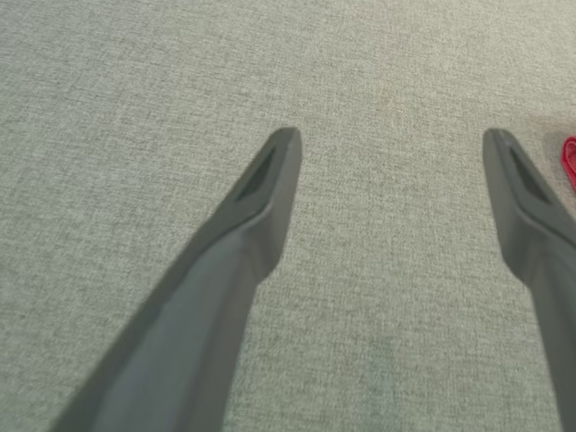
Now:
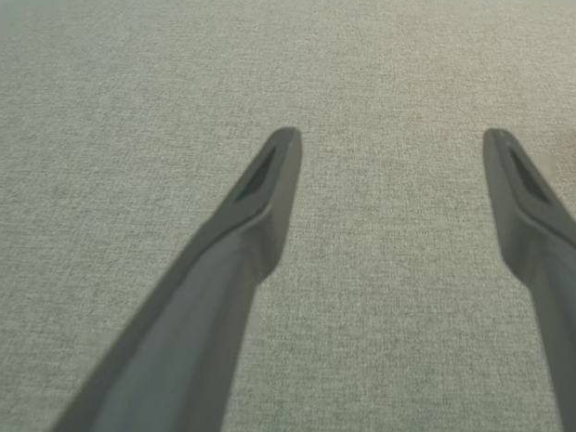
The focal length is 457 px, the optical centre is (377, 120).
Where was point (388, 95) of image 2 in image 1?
[330, 40]
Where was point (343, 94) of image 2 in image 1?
[277, 29]
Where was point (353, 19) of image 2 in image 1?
out of view
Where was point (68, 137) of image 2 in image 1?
out of view
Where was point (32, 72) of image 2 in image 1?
out of view
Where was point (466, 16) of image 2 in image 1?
out of view
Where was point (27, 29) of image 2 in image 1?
out of view
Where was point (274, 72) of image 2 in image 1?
out of view
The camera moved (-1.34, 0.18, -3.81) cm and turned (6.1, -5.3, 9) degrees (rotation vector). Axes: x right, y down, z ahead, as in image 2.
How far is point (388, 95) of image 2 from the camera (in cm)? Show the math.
In image 1: (330, 40)
Lens distortion: small
Without the rotation = (330, 40) rotated by (-6.1, 5.3, -9) degrees = (365, 94)
Disparity in x = 365 - 388 = -23 px
Pixels from centre = 365 - 377 = -12 px
Depth = (focal length * move right - pixels from centre * move ahead) / disparity = (457 * (-1.34) - (-12) * (-3.81)) / (-23) = (-612.38 - 45.72) / (-23) = -658.1 / (-23) = 28.6 cm
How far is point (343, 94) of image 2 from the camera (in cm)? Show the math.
In image 1: (277, 29)
Lens distortion: small
Without the rotation = (277, 29) rotated by (-6.1, 5.3, -9) degrees = (313, 93)
Disparity in x = 313 - 343 = -30 px
Pixels from centre = 313 - 377 = -64 px
Depth = (focal length * move right - pixels from centre * move ahead) / disparity = (457 * (-1.34) - (-64) * (-3.81)) / (-30) = (-612.38 - 243.84) / (-30) = -856.22 / (-30) = 28.5 cm
